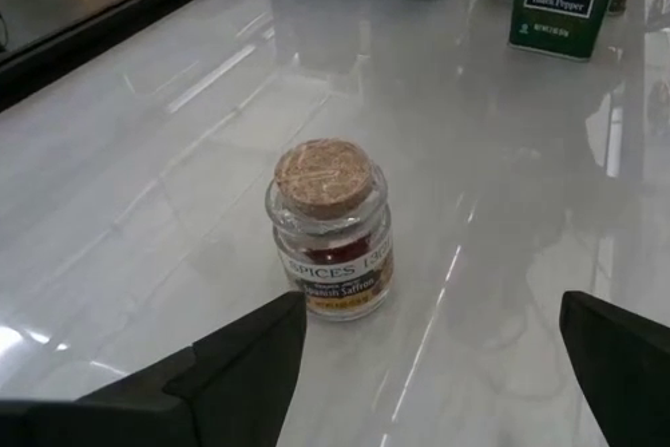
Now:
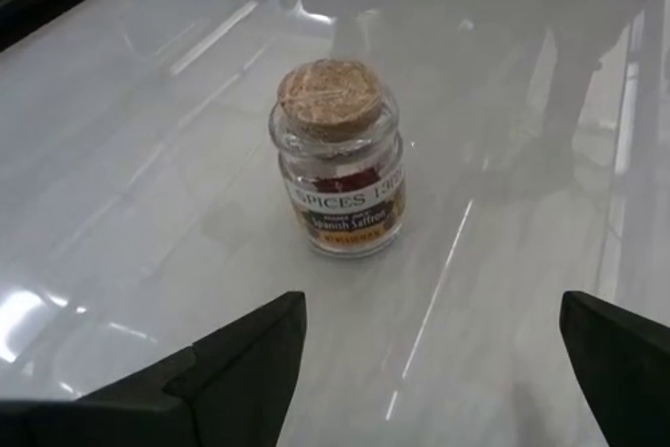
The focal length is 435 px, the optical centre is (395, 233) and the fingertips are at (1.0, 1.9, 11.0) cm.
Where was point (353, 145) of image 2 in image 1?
[344, 223]
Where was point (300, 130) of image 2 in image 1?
[295, 207]
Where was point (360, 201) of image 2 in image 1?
[350, 271]
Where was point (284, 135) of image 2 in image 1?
[279, 211]
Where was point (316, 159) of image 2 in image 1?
[309, 236]
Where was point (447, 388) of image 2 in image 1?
[432, 445]
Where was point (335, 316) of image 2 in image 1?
[323, 377]
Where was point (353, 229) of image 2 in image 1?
[343, 296]
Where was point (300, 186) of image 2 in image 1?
[293, 257]
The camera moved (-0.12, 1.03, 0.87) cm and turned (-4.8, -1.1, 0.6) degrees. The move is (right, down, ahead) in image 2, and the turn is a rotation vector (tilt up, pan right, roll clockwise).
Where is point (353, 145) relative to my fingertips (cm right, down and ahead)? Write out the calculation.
Match in image 1: (344, 223)
Lens distortion: small
With the camera's turn undone = (344, 223) rotated by (4.8, 1.1, -0.6) degrees = (352, 187)
Shift in y = 187 - 145 = 42 px
Pixels from centre = 187 - 233 = -46 px
Depth = (focal length * move down - pixels from centre * move ahead) / shift = (435 * 1.03 - (-46) * 0.87) / 42 = (448.05 - (-40.02)) / 42 = 488.07 / 42 = 11.6 cm
Right of the camera = (x - centre x) * depth / focal length = (353 - 395) * 11.6 / 435 = -1.1 cm
Down from the camera = (y - centre y) * depth / focal length = (145 - 233) * 11.6 / 435 = -2.3 cm
Offset = (right, down, depth) - fingertips = (-1.1, -2.3, 11.6) - (1.0, 1.9, 11.0) = (-2.1, -4.2, 0.6) cm
Is that point where the fingertips would close? no
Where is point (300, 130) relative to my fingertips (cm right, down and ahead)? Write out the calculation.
Match in image 1: (295, 207)
Lens distortion: small
With the camera's turn undone = (295, 207) rotated by (4.8, 1.1, -0.6) degrees = (302, 171)
Shift in y = 171 - 130 = 41 px
Pixels from centre = 171 - 233 = -62 px
Depth = (focal length * move down - pixels from centre * move ahead) / shift = (435 * 1.03 - (-62) * 0.87) / 41 = (448.05 - (-53.94)) / 41 = 501.99 / 41 = 12.2 cm
Right of the camera = (x - centre x) * depth / focal length = (300 - 395) * 12.2 / 435 = -2.7 cm
Down from the camera = (y - centre y) * depth / focal length = (130 - 233) * 12.2 / 435 = -2.9 cm
Offset = (right, down, depth) - fingertips = (-2.7, -2.9, 12.2) - (1.0, 1.9, 11.0) = (-3.7, -4.8, 1.2) cm
Is that point where the fingertips would close? no
